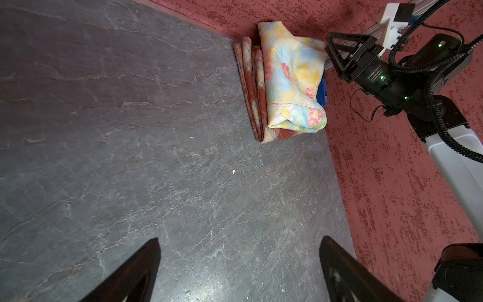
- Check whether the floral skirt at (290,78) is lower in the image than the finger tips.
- No.
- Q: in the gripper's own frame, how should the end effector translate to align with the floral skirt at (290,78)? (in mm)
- Jog 120 mm to the right and 49 mm up.
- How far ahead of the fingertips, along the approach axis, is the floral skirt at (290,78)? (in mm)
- I'd say 354 mm.
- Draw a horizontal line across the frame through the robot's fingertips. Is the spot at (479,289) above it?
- No.
